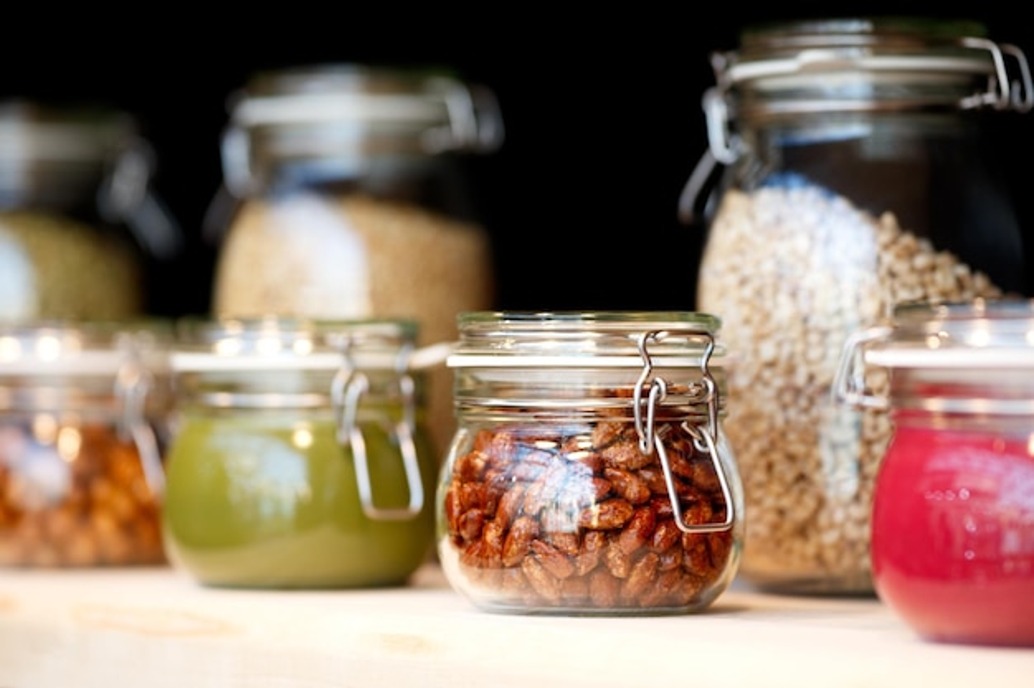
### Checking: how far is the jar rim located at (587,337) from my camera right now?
Approximately 102.9 cm.

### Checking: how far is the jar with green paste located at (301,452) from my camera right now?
Approximately 113.2 cm.

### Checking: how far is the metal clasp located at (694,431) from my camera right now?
Approximately 103.6 cm.

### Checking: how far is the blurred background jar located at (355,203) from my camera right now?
Approximately 127.4 cm.

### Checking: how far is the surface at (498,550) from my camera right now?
Approximately 101.9 cm.

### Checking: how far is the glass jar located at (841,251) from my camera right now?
Approximately 109.2 cm.

